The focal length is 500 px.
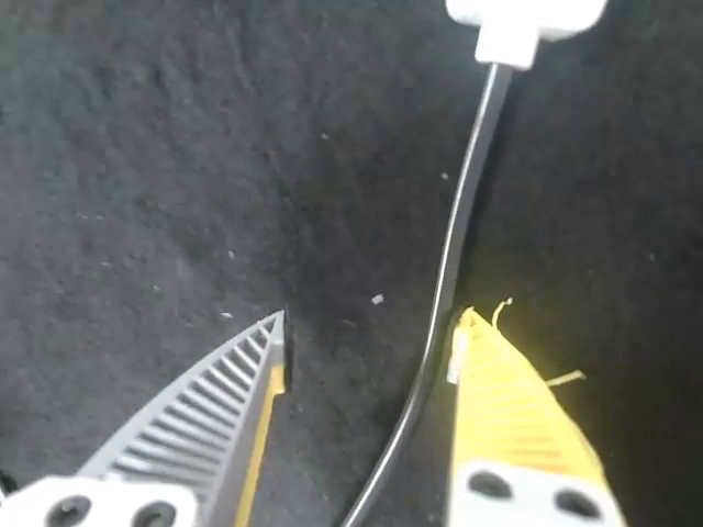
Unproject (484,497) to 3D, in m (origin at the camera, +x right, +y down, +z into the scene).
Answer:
(0.021, 0.035, 0.072)

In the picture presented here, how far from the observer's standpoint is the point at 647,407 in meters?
0.13

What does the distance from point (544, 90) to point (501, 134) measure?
1.4 centimetres

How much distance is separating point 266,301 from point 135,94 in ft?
0.21

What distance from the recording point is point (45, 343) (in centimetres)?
14.4

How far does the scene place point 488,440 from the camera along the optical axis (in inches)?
3.39

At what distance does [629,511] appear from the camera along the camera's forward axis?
138 millimetres

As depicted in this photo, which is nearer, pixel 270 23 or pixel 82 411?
pixel 270 23

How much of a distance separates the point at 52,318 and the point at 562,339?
14.0cm

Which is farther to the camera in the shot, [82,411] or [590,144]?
[82,411]

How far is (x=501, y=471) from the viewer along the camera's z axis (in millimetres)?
76

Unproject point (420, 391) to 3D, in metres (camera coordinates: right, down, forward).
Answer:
(0.022, 0.037, 0.137)

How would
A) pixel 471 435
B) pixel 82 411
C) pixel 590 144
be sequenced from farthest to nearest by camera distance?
1. pixel 82 411
2. pixel 590 144
3. pixel 471 435

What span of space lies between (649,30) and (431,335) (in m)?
0.09

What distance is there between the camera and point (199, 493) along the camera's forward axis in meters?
0.07

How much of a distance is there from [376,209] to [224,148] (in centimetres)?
4.2

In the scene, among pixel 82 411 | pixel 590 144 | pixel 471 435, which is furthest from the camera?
pixel 82 411

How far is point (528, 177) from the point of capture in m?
0.12

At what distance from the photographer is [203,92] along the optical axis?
127 millimetres

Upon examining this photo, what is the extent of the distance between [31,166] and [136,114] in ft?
0.11

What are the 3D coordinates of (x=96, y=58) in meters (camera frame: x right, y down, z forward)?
(-0.062, -0.050, 0.128)

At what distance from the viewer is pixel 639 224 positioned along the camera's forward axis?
0.12 m
